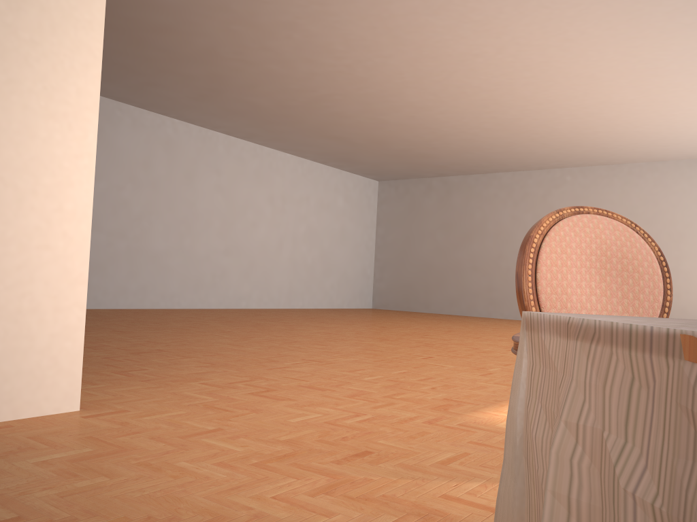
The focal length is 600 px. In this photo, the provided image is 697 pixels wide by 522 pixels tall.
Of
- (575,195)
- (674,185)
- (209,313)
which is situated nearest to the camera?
(209,313)

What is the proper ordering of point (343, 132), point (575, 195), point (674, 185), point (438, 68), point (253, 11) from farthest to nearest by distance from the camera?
point (575, 195)
point (674, 185)
point (343, 132)
point (438, 68)
point (253, 11)

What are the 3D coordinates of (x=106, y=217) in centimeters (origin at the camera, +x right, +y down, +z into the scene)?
(-461, -98, 1149)

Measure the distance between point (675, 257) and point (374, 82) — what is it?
8.71 m

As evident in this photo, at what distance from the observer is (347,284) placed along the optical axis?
1777cm

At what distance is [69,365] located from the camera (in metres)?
2.99

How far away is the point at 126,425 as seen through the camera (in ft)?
9.17

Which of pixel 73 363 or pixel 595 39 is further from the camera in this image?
pixel 595 39

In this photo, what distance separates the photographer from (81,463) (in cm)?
220

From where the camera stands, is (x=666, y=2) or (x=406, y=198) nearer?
(x=666, y=2)

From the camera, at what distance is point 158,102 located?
1153 centimetres

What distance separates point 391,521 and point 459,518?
22 centimetres

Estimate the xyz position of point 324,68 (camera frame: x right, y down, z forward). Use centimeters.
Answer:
(-37, -307, 925)

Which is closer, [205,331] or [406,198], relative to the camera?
[205,331]

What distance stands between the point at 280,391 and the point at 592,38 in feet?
21.0

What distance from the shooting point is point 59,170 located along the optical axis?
2.92 m

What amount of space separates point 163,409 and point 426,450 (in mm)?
1415

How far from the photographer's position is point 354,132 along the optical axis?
13.1 meters

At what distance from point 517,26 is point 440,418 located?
5.86 meters

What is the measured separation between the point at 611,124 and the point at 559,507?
12102 mm

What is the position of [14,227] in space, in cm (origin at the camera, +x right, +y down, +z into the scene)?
(-153, -19, 276)

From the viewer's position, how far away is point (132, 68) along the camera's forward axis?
31.9ft

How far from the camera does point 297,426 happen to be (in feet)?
9.66
